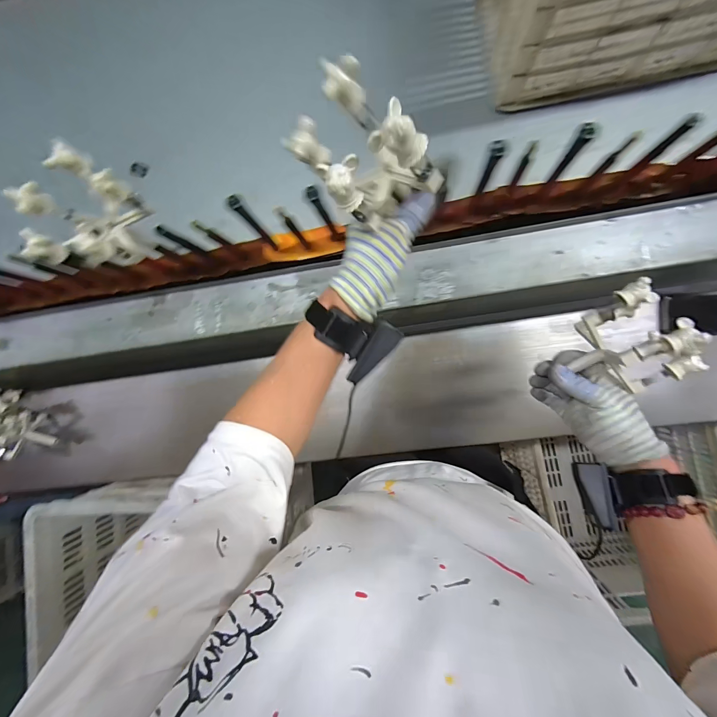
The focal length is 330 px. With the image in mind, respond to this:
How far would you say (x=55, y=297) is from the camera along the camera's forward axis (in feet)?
1.939

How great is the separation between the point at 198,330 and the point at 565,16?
26.59 inches

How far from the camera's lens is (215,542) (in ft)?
0.815

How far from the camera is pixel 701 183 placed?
0.463m

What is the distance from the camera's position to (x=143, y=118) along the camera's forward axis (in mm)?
1072

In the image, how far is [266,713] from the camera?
14.7 cm

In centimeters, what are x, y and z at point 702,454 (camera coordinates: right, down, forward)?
(93.0, 26.0, 88.3)

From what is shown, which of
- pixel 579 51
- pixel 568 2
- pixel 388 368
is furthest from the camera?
pixel 388 368

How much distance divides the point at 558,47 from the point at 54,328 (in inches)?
36.84

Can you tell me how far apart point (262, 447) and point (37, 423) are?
84.4 cm

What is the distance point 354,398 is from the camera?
2.329ft

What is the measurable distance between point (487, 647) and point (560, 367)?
33.8 cm

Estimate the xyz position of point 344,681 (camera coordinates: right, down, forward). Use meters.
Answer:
(-0.007, 0.156, 0.158)

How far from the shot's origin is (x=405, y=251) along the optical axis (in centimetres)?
30.5

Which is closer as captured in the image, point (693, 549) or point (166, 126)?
point (693, 549)

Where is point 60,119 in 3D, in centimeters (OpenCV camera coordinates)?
(-87.6, -70.2, 96.1)

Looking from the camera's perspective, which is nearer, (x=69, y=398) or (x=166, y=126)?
(x=69, y=398)

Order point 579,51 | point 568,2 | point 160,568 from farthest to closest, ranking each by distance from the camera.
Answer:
point 579,51
point 568,2
point 160,568

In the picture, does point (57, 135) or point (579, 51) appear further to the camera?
point (57, 135)

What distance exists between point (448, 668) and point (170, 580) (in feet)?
0.568

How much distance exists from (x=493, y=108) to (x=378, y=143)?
0.456m

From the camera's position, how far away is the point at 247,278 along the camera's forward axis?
0.574 meters

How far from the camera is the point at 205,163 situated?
1.265 meters
